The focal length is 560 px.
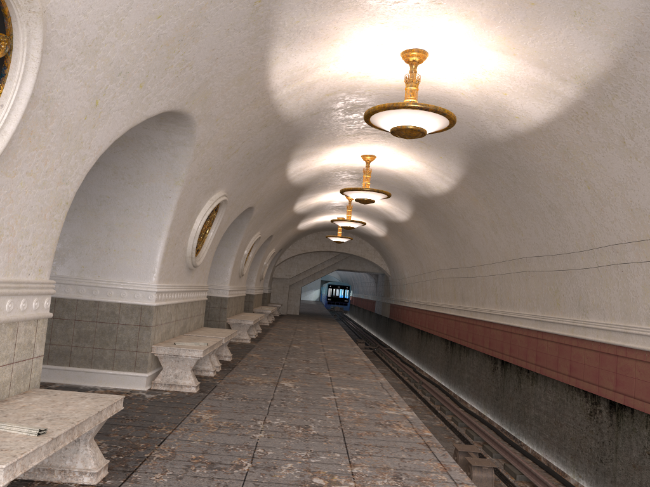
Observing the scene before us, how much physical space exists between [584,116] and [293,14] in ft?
10.8

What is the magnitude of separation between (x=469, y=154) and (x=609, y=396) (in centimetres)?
404

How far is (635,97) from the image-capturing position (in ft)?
16.9

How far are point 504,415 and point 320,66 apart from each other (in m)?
7.65

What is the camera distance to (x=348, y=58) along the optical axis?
20.4 feet

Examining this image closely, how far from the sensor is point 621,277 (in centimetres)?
676

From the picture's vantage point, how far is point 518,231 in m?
9.47

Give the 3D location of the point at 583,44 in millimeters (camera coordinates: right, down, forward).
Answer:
(2310, -1787, 5039)

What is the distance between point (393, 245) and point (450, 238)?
294 inches

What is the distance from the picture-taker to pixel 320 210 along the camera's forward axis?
1834 centimetres

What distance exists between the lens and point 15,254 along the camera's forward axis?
3385 mm

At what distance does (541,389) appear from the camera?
913 cm

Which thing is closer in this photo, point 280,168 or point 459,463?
point 459,463

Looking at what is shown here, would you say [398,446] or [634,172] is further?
[634,172]

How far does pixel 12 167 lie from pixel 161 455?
2320 millimetres

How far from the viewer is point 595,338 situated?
7.34 metres

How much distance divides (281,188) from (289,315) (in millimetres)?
15030

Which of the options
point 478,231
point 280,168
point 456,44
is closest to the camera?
point 456,44

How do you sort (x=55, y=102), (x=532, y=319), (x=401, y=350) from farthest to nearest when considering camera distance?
(x=401, y=350) → (x=532, y=319) → (x=55, y=102)

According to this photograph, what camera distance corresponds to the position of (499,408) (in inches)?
431

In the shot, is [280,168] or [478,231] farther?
[478,231]

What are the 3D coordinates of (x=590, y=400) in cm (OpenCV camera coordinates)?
(357, 212, 759)

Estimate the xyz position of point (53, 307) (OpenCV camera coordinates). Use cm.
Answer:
(-315, 74, 654)
